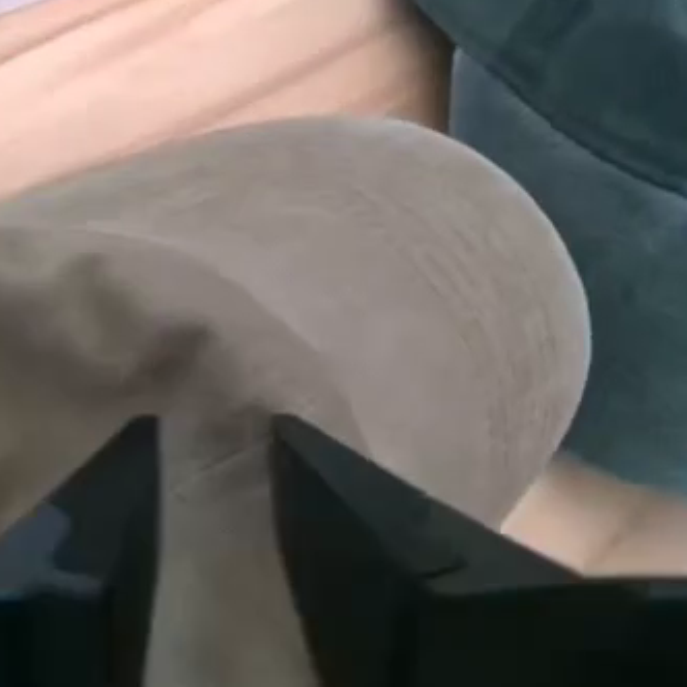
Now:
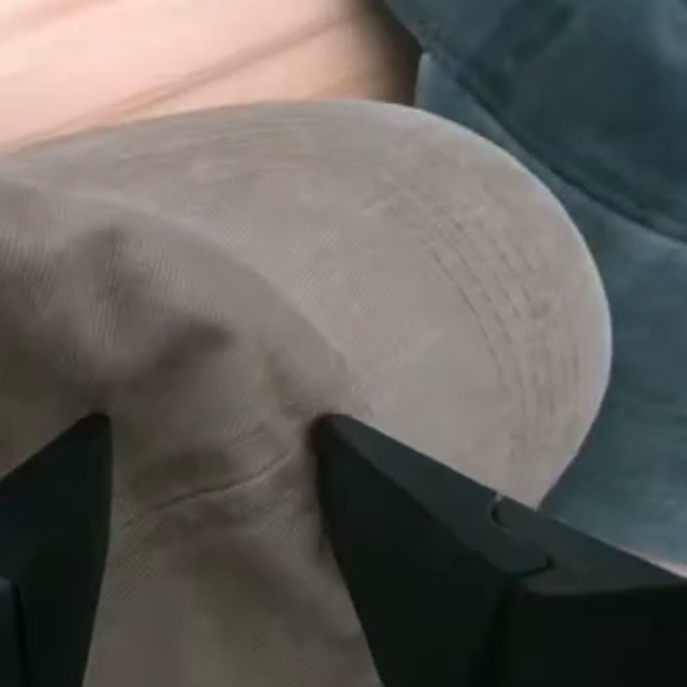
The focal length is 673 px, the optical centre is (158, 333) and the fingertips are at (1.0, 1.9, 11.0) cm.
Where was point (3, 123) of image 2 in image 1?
[93, 142]
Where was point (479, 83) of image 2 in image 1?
[509, 72]
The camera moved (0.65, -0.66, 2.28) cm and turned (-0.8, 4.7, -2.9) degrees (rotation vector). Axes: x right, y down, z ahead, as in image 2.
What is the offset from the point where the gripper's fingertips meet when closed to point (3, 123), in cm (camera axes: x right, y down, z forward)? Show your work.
Match in image 1: (93, 142)
Lens distortion: small
Without the rotation = (93, 142) rotated by (0.8, -4.7, 2.9) degrees = (47, 125)
Shift in x = 47 − 3 = 44 px
Pixels from centre = 47 − 158 = -111 px
Depth = (focal length × move right − pixels from centre × move ahead) / shift = (673 × 0.65 − (-111) × 2.28) / 44 = (437.45 − (-253.08)) / 44 = 690.53 / 44 = 15.7 cm
Right of the camera = (x − centre x) × depth / focal length = (3 − 158) × 15.7 / 673 = -3.6 cm
Down from the camera = (y − centre y) × depth / focal length = (123 − 333) × 15.7 / 673 = -4.9 cm
Offset = (right, down, depth) − fingertips = (-3.6, -4.9, 15.7) − (1.0, 1.9, 11.0) = (-4.6, -6.8, 4.7) cm
If I closed now, would that point be between the fingertips? no
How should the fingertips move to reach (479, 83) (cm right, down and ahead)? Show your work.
Match in image 1: (509, 72)
Lens distortion: small, but the point shifts too little to triangulate reliably
Estimated depth ≈ 17.1 cm
Right of the camera = (x − centre x) × depth / focal length = (479 − 158) × 17.1 / 673 = 8.2 cm
Down from the camera = (y − centre y) × depth / focal length = (83 − 333) × 17.1 / 673 = -6.4 cm
Offset = (right, down, depth) − fingertips = (8.2, -6.4, 17.1) − (1.0, 1.9, 11.0) = (7.2, -8.3, 6.1) cm
If I closed now, would that point be between the fingertips? no
